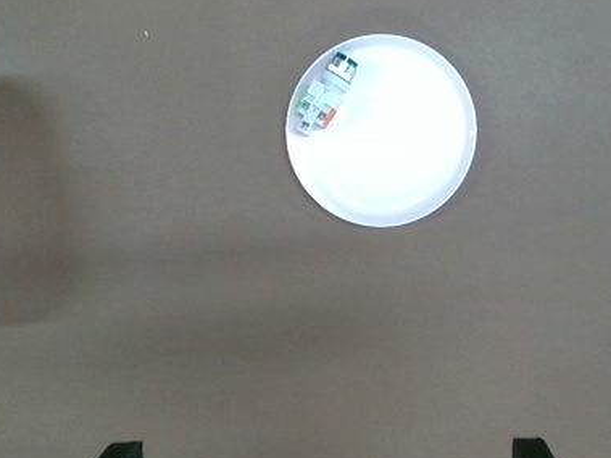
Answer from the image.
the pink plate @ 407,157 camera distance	61.0 cm
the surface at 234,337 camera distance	66.6 cm
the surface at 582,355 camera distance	61.8 cm
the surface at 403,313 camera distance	63.7 cm
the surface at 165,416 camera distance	68.8 cm
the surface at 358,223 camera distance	61.9 cm
